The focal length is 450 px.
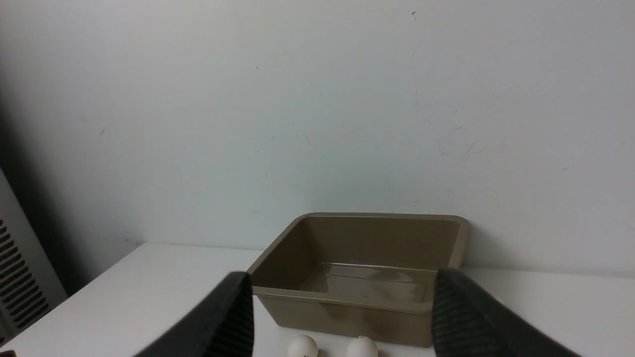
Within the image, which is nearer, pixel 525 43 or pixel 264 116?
pixel 525 43

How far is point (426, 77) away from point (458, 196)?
0.192 metres

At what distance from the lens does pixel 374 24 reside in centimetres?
63.1

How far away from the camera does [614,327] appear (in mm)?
558

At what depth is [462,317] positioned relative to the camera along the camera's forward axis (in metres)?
0.096

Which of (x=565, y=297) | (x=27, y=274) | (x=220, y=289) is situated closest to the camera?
(x=220, y=289)

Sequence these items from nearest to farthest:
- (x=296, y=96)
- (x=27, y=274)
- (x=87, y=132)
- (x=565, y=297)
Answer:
(x=565, y=297)
(x=296, y=96)
(x=87, y=132)
(x=27, y=274)

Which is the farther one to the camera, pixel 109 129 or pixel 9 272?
pixel 9 272

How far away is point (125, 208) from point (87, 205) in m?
0.132

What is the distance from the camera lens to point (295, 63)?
2.323 feet

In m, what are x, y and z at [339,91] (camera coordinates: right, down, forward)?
(0.019, -0.147, 0.699)

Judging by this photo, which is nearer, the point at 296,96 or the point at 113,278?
the point at 296,96

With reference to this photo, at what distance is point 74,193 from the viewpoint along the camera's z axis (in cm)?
110.9

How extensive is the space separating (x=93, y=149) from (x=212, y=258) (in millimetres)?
367

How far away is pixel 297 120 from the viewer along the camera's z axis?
753mm

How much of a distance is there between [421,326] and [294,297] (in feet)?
0.549

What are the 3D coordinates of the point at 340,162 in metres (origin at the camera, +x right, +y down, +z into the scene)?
(0.023, -0.041, 0.757)

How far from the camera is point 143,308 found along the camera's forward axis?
817 millimetres

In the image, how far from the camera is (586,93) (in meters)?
0.561

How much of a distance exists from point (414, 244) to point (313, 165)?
216 millimetres

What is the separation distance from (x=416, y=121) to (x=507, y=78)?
136mm

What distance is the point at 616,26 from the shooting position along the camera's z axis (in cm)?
51.7

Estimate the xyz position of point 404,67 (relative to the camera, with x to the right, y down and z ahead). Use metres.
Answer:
(0.110, -0.170, 0.640)
